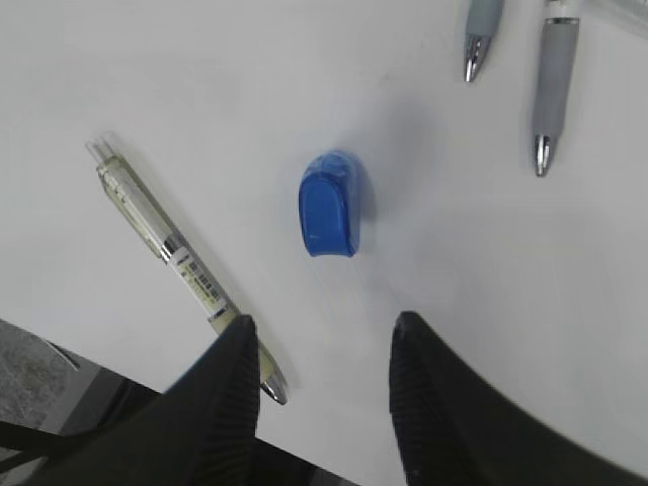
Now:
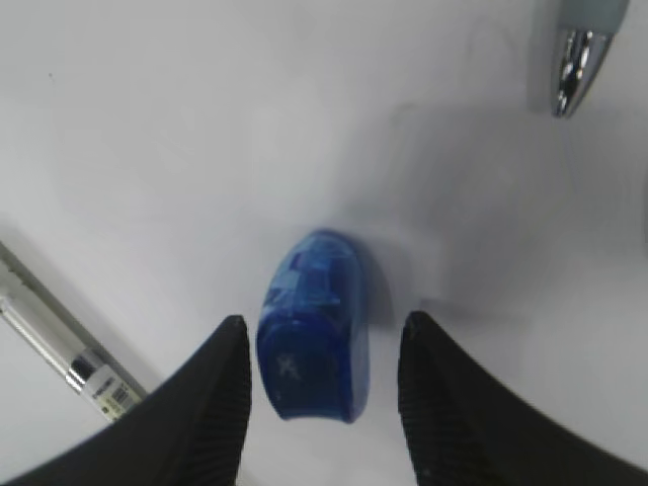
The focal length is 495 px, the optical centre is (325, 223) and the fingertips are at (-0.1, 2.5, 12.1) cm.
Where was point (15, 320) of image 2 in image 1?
[132, 210]
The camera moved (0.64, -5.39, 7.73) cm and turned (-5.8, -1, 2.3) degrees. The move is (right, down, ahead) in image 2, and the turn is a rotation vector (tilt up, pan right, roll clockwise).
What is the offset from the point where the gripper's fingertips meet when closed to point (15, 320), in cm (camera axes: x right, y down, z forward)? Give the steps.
In image 1: (132, 210)
Lens distortion: small
With the camera's turn undone = (132, 210) rotated by (5.8, 1, -2.3) degrees = (139, 167)
Shift in y = 167 − 320 = -153 px
Pixels from centre = 167 − 223 = -56 px
Depth = (focal length × move down − pixels from centre × move ahead) / shift = (495 × (-5.39) − (-56) × 7.73) / (-153) = (-2668.05 − (-432.88)) / (-153) = -2235.17 / (-153) = 14.6 cm
Right of the camera ≈ -9.0 cm
Down from the camera ≈ 2.8 cm
From the fingertips = (right, down, depth) − fingertips = (-9.0, 2.8, 14.6) − (-0.1, 2.5, 12.1) = (-8.9, 0.3, 2.5) cm
If I closed now, would that point be between the fingertips? no
